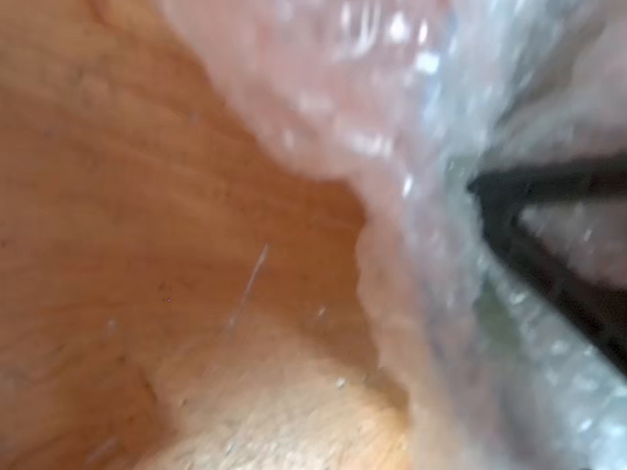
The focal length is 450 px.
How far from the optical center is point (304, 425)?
0.418ft

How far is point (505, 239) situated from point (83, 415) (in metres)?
0.109

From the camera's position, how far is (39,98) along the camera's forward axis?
0.330ft

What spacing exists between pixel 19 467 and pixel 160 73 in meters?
0.083

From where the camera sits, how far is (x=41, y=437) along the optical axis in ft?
0.342

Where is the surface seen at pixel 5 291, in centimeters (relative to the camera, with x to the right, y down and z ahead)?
(-5.9, 1.1, 10.1)

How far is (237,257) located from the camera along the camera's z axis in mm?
117

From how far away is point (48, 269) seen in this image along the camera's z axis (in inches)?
4.06

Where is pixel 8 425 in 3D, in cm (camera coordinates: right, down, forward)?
(-6.0, 3.6, 10.2)

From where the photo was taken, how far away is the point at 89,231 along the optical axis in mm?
105

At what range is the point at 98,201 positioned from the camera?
0.106 meters

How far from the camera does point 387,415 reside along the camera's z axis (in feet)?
0.453

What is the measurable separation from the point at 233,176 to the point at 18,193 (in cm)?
4.2

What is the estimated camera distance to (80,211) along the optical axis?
0.342ft

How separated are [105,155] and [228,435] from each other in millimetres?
69

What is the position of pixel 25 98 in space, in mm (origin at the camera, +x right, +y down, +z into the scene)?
(-55, -25, 100)

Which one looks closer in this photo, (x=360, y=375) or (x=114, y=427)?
(x=114, y=427)

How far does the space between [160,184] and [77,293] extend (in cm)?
2.8

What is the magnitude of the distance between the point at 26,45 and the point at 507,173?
10.4 cm
